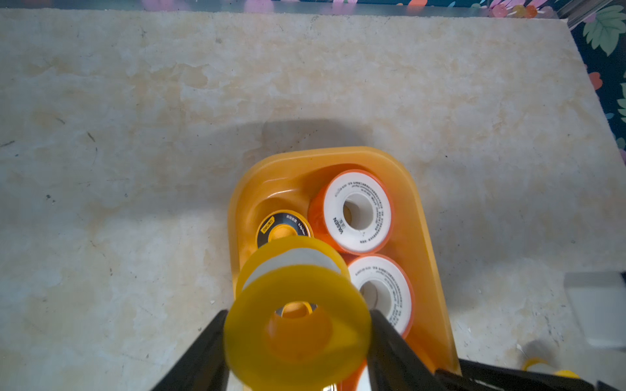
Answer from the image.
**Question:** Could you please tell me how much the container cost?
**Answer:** I'm sorry, but I can't tell its price from the photo.

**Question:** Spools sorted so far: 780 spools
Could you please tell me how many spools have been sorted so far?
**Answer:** So far, 780 spools have been sorted.

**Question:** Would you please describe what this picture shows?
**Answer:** A dark gripper is at the bottom of the view with a yellow spool in front of it, above a yellow-orange bin that holds orange spools with white printed faces on a pale mottled surface.

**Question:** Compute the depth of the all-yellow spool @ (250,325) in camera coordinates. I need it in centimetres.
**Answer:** Roughly 7.5cm

